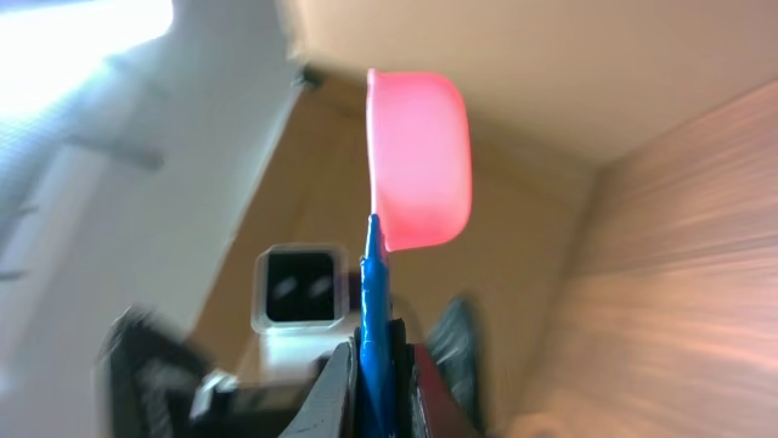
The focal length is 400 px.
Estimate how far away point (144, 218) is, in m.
2.432
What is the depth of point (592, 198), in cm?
88.3
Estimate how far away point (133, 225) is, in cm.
242.6
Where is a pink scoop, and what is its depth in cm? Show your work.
Position in the image: (417, 116)
Edges: (414, 73), (425, 245)
Span in the image = sqrt((425 - 414)^2 + (245 - 73)^2) = 172 px
Actual span ≈ 5.6 cm
Distance = focal length * actual span / span in the image = 400 * 5.6 / 172 = 13.0 cm
